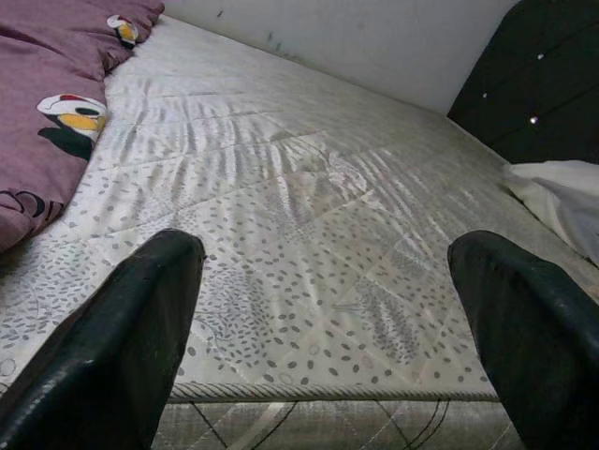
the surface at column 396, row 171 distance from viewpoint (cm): 78.4
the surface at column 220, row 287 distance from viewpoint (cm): 33.5
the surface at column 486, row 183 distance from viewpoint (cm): 98.8
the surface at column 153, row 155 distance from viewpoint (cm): 48.3
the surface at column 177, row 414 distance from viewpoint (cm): 24.1
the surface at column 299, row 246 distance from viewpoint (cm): 42.8
